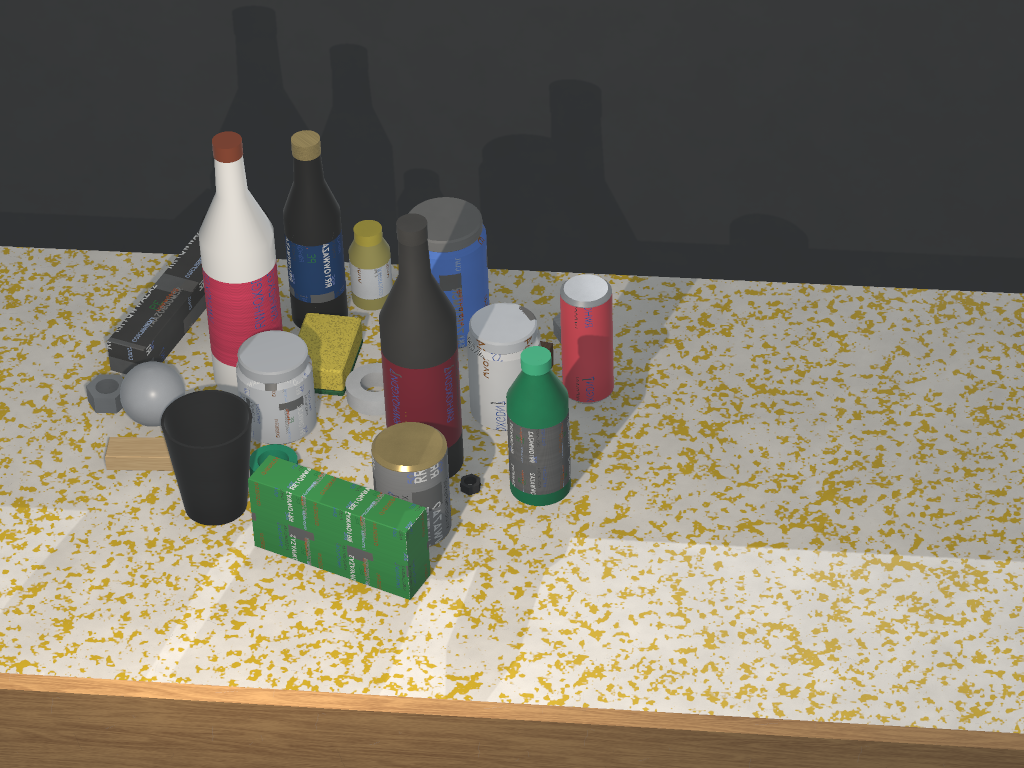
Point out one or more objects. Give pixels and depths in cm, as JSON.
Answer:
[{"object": "nut", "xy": [468, 487], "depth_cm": 365.3}, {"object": "bottle", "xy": [236, 263], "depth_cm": 367.7}]

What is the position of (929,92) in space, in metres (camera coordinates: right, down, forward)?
(0.467, -0.326, 4.085)

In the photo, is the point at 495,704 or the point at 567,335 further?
the point at 567,335

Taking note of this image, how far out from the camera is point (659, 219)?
13.919 feet

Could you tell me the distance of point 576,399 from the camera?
147.97 inches

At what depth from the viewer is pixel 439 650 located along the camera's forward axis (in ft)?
11.443

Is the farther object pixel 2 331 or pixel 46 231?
pixel 46 231

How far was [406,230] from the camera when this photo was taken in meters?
3.502

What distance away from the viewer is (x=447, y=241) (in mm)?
3747

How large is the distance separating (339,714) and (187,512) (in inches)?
20.28

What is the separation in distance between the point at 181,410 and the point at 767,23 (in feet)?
2.825

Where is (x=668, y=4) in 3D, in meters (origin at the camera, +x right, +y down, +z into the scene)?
(0.174, -0.421, 4.050)

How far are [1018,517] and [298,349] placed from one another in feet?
2.429

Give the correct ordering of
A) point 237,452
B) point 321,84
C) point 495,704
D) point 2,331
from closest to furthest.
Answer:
1. point 495,704
2. point 237,452
3. point 2,331
4. point 321,84

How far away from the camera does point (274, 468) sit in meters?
3.564

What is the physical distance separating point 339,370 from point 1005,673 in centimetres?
77.5

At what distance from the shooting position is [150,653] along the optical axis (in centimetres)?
349.7

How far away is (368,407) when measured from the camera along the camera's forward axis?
3.753 metres
